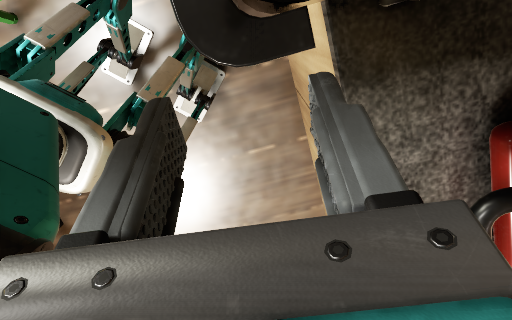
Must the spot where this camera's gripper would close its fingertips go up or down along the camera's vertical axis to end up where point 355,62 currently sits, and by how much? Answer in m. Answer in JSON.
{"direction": "up", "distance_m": 0.078}

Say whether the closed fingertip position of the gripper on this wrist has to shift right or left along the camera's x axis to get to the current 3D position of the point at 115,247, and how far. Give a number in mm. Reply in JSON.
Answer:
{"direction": "left", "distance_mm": 23}

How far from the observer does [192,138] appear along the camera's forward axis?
4.361ft

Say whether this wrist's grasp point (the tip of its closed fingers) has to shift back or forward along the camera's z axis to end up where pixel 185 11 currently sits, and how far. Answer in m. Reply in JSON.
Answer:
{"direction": "forward", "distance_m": 0.028}

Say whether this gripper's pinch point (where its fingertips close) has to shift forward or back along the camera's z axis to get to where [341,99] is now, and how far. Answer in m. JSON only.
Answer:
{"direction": "back", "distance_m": 0.030}

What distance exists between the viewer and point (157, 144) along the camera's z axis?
118 millimetres

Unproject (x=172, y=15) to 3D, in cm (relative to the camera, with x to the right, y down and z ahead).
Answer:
(-28.3, -48.9, 117.5)

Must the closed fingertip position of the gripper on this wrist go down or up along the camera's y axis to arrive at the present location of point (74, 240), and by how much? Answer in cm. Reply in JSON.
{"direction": "down", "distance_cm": 4.0}

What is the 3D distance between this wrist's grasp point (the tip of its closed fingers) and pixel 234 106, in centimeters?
115.0

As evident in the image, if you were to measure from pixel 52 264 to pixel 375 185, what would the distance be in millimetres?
73

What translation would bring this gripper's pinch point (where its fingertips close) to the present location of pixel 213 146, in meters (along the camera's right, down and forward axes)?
(-0.159, -0.032, 1.189)

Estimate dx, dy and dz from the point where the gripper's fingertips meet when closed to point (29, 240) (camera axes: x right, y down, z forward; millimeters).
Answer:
(-143, 73, 75)

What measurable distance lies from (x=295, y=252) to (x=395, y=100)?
343 mm

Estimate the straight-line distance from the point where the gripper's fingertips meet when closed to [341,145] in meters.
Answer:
0.062

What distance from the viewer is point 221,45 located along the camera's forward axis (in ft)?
0.611

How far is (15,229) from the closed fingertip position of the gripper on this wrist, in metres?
0.188

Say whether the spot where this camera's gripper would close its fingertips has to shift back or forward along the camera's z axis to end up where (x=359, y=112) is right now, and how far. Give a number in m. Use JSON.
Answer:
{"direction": "back", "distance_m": 0.040}

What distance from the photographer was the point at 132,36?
3.820 feet

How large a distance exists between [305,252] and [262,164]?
4.286 feet

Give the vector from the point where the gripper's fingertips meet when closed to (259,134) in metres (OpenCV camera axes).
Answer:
(0.019, -0.077, 1.173)
